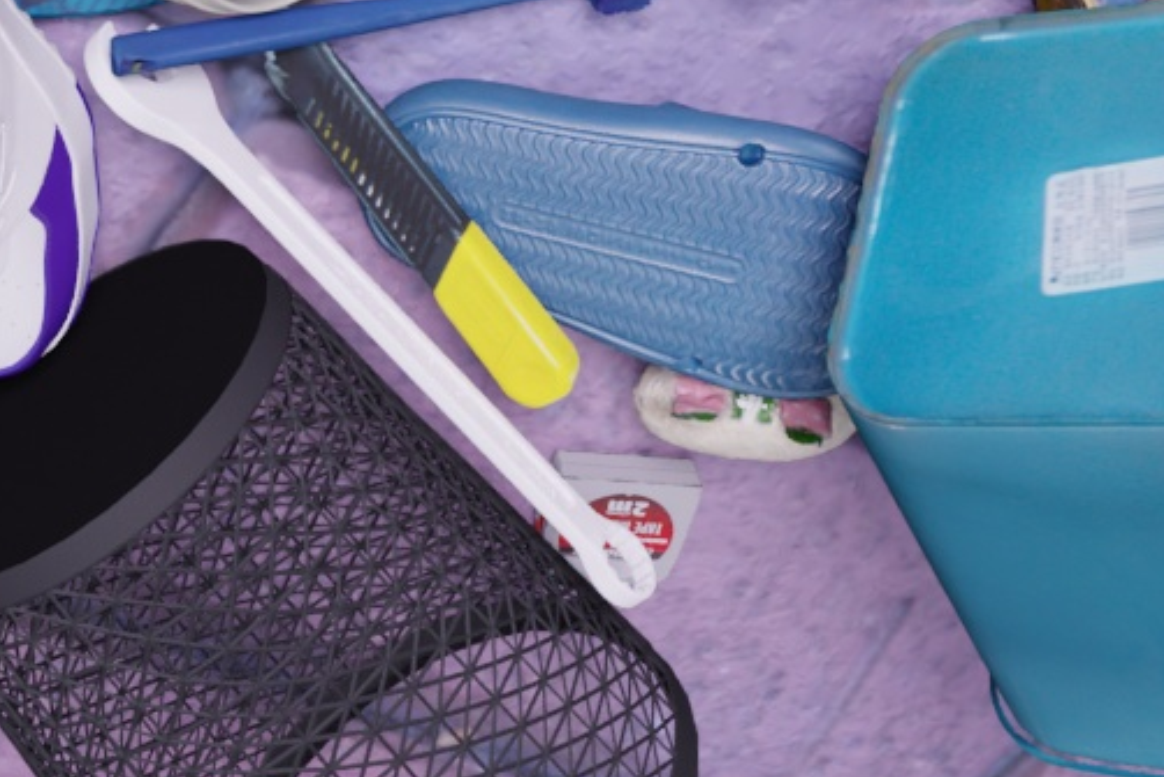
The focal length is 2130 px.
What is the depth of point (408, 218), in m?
0.725
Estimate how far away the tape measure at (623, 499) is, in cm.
86.9
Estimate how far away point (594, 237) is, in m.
0.735
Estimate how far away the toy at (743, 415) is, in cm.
81.8
